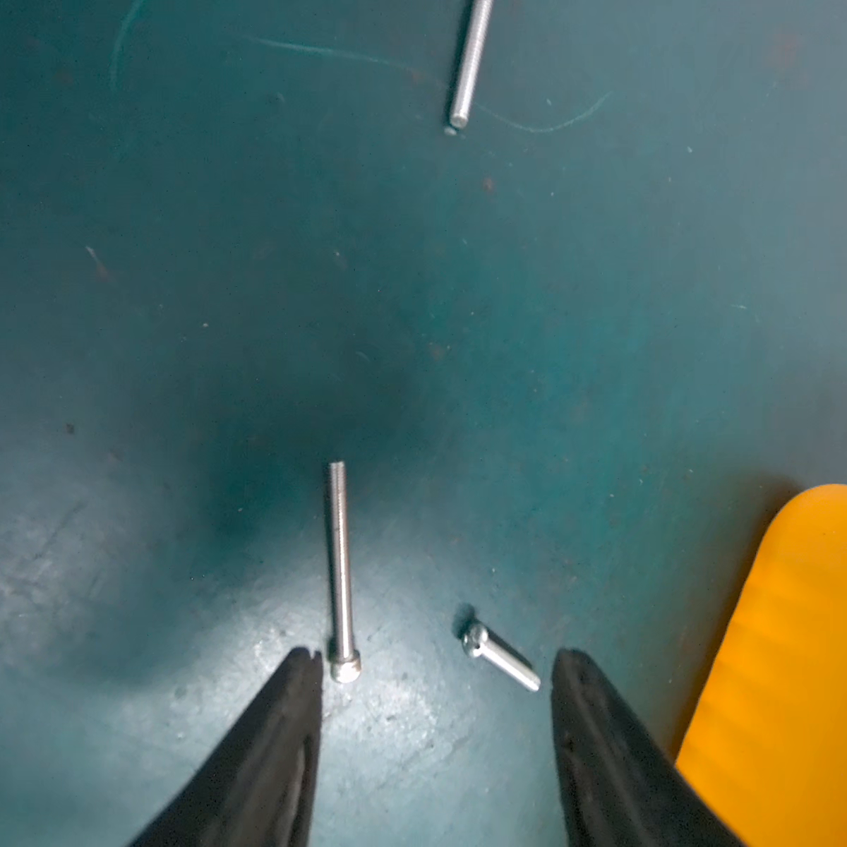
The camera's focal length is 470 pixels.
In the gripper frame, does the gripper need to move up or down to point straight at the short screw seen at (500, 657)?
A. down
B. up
A. down
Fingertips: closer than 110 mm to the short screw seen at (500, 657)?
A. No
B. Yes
B. Yes
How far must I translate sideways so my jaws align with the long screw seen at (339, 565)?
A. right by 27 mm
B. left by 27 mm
B. left by 27 mm
